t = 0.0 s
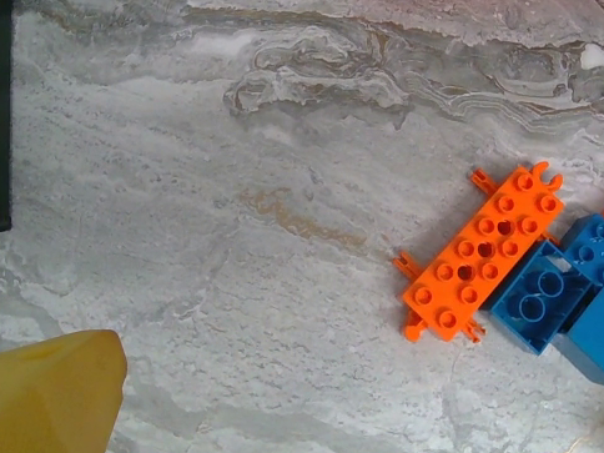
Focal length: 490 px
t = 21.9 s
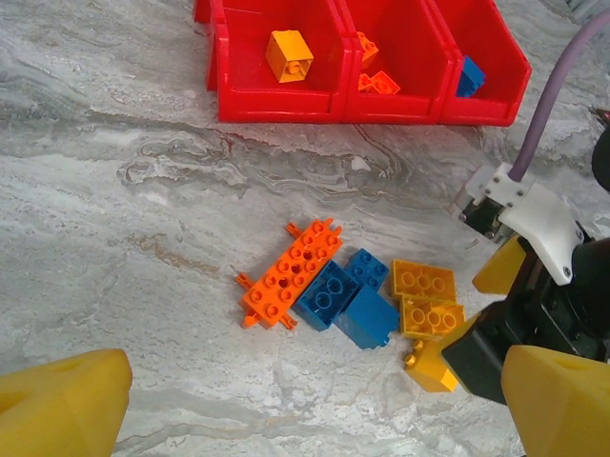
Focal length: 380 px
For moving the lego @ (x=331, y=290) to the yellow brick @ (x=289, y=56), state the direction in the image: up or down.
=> up
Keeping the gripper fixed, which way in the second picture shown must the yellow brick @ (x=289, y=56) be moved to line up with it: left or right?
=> right
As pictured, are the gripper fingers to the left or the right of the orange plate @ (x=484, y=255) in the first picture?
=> left
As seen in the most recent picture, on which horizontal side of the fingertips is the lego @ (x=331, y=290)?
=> right
